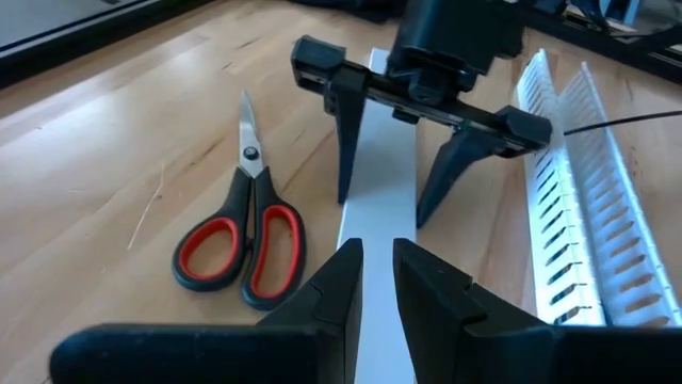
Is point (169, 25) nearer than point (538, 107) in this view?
No

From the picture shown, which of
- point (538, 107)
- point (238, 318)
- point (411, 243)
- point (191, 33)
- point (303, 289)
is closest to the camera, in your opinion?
point (303, 289)

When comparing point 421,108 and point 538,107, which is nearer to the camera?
point 421,108

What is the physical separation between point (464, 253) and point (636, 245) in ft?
0.36

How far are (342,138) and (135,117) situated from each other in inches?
6.69

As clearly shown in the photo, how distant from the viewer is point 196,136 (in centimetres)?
27.1

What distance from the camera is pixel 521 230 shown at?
26.5 cm

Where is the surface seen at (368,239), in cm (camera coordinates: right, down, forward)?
(1.7, 3.0, 23.4)

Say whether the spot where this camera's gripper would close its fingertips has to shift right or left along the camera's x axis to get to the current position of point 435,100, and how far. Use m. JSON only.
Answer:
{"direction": "right", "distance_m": 0.049}

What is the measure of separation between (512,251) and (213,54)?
0.33 m

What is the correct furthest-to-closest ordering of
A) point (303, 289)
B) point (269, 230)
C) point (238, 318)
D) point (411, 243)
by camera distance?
point (269, 230) → point (238, 318) → point (411, 243) → point (303, 289)

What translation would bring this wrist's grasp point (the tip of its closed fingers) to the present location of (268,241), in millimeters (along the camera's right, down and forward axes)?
(-58, 10, 110)

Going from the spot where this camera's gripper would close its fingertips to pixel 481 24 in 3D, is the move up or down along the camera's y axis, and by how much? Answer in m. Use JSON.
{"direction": "up", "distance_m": 0.117}

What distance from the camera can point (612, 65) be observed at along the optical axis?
500mm

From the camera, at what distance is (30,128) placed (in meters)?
0.25

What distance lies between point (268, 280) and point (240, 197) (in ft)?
0.19

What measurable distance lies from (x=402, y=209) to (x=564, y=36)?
1.551ft

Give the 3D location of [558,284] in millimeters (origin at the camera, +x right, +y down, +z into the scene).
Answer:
(134, 55, 213)

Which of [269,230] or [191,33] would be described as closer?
[269,230]

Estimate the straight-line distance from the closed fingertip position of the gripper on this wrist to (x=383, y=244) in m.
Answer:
0.13

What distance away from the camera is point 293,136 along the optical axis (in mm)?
290

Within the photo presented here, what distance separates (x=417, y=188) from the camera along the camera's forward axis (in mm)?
275

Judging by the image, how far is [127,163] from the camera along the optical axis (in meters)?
0.24

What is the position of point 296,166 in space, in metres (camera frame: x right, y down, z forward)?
(-0.036, -0.022, 0.268)

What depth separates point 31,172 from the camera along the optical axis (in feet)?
0.74

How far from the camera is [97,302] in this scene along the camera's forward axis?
0.18 m

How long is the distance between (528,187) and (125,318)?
30.7 cm
